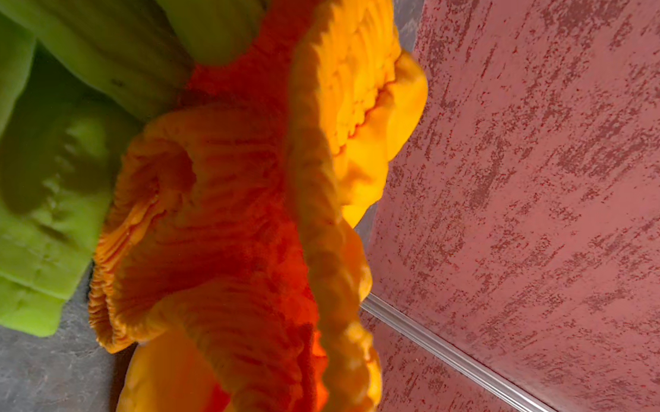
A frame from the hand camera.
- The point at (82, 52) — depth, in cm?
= 8.4
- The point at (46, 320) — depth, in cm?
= 8.8
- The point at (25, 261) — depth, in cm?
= 7.9
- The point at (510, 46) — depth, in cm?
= 40.9
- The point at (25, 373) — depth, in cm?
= 14.2
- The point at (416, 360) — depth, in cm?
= 96.5
